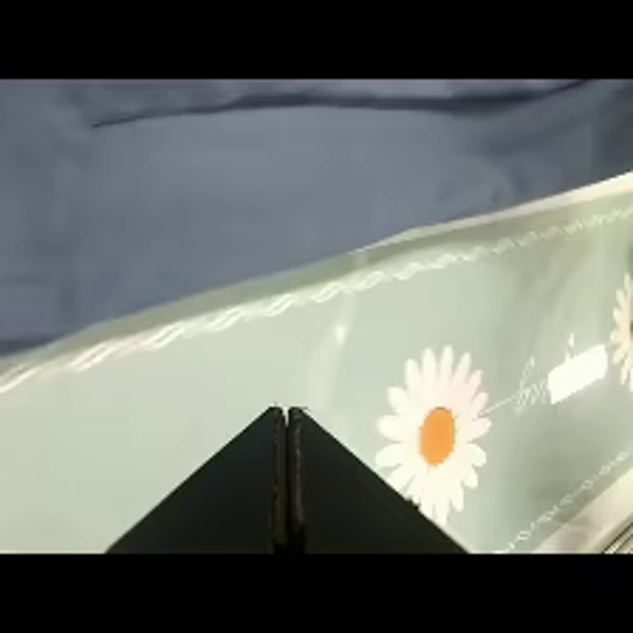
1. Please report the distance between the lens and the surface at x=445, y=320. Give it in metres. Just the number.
0.45
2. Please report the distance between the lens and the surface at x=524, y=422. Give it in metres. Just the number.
0.52
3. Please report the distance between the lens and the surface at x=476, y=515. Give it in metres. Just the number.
0.48
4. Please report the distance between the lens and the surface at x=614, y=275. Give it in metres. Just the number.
0.61
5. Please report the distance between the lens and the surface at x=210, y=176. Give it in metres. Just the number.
0.33
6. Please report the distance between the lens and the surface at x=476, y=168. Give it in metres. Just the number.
0.46
